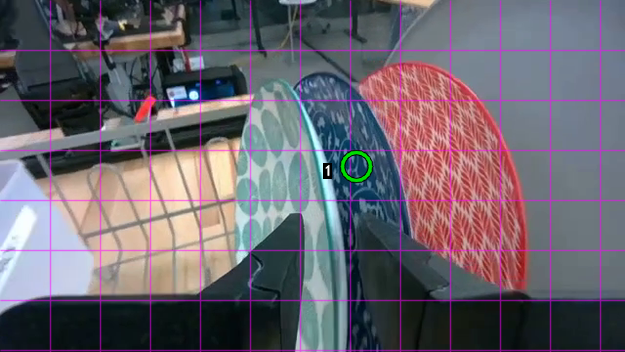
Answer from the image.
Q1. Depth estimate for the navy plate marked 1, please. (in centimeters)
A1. roughly 13.1 cm

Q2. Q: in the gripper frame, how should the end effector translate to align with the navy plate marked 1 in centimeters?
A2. 0.8 cm right / 1.3 cm up

